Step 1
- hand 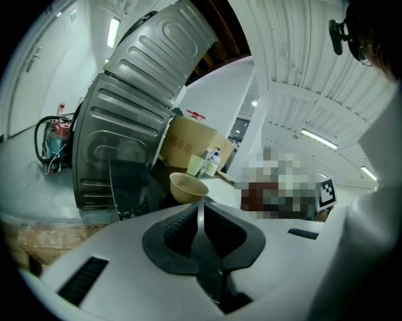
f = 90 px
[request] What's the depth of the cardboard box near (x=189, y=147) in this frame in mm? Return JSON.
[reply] {"value_mm": 767}
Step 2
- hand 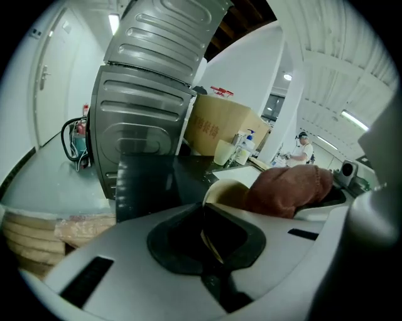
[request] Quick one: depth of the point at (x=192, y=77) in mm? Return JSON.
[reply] {"value_mm": 441}
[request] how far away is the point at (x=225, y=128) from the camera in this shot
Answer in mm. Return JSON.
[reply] {"value_mm": 591}
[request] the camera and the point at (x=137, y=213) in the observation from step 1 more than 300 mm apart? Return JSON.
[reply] {"value": false}
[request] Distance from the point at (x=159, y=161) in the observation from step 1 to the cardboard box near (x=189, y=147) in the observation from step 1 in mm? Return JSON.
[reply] {"value_mm": 489}
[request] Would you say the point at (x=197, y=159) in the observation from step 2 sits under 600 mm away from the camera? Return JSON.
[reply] {"value": true}
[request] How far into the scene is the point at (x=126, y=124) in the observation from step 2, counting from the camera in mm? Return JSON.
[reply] {"value_mm": 391}
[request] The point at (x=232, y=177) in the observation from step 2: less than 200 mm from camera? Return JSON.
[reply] {"value": false}
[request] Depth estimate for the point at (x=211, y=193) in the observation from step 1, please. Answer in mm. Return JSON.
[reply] {"value_mm": 398}
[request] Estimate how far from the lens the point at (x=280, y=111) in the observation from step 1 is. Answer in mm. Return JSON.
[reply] {"value_mm": 2189}
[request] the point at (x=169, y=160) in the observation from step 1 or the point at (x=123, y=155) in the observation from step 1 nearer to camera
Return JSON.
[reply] {"value": "point at (x=123, y=155) in the observation from step 1"}
